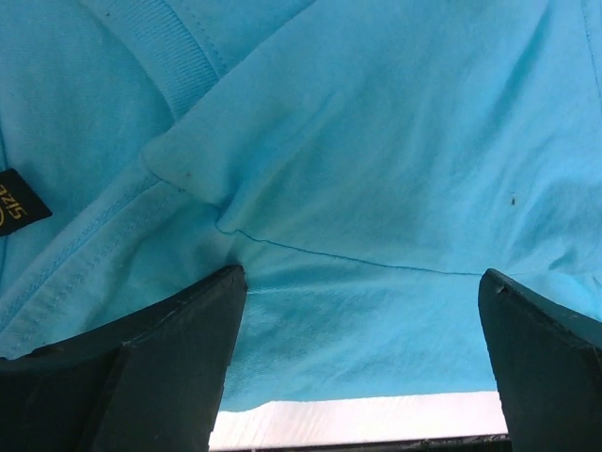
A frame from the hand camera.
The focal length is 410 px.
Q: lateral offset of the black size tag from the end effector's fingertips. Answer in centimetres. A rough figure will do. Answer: left by 10 centimetres
